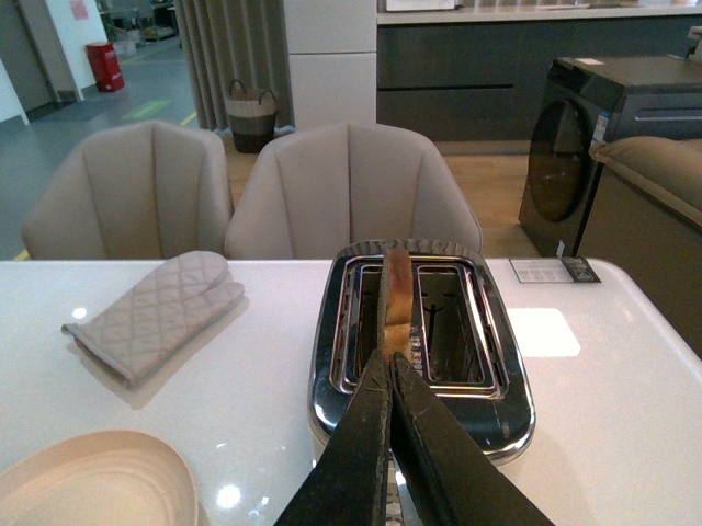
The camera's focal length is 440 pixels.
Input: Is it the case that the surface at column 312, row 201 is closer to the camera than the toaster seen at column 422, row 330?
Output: no
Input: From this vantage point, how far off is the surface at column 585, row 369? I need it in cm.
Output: It's about 56.9 cm away.
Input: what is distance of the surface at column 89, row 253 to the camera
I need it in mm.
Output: It's about 1006 mm away.
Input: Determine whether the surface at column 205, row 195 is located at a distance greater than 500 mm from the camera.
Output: yes
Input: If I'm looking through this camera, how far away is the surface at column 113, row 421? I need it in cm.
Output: I'd estimate 50.9 cm.
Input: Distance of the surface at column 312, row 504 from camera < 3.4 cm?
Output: no
